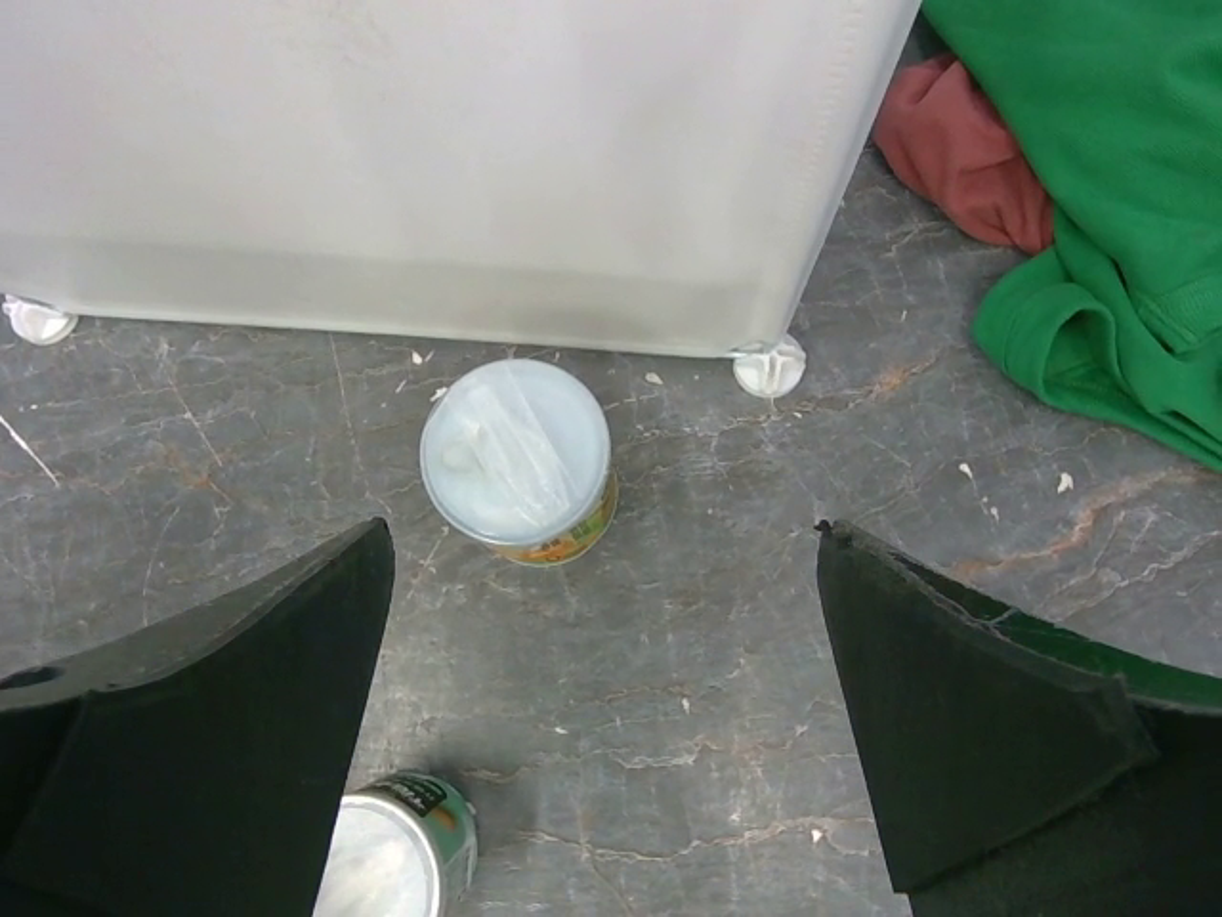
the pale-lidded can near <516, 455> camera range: 11 in
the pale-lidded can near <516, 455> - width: 3 in
